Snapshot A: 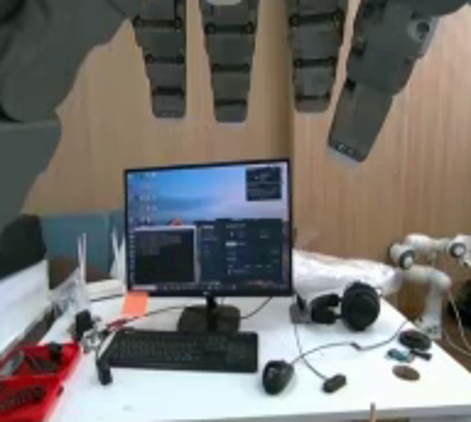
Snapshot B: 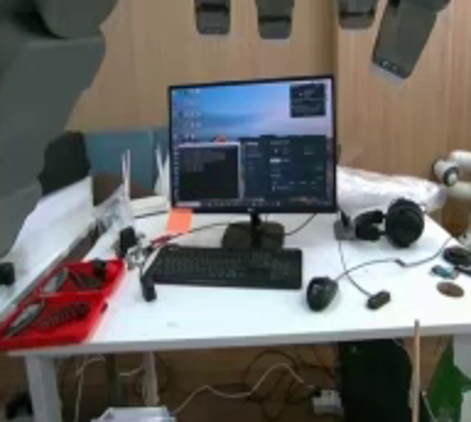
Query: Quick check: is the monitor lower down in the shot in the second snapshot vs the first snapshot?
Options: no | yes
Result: no
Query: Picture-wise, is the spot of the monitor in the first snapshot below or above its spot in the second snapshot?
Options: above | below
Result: below
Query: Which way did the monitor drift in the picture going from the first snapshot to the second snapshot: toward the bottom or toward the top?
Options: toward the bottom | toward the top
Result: toward the top
